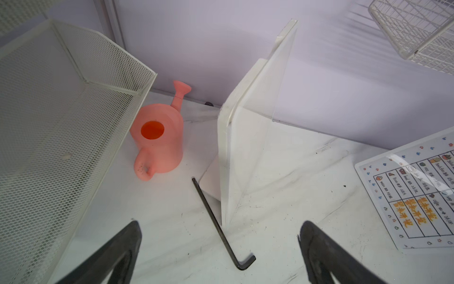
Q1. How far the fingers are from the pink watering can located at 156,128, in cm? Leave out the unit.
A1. 25.3

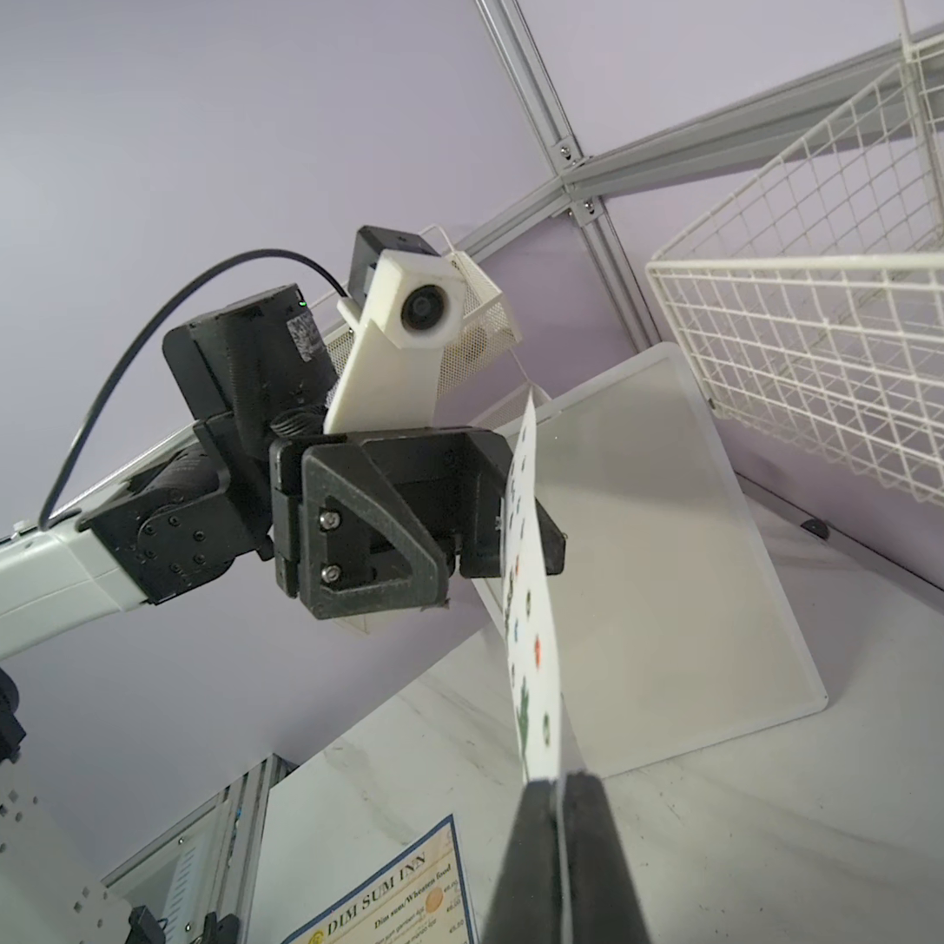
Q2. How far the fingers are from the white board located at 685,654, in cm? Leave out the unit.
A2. 41.2

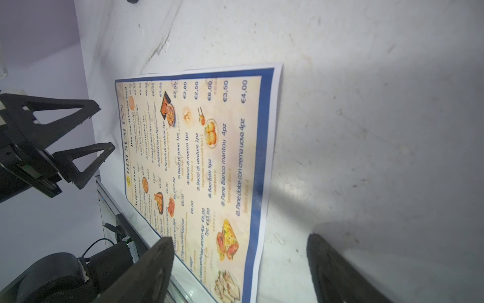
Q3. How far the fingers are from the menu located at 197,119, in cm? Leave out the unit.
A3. 9.9

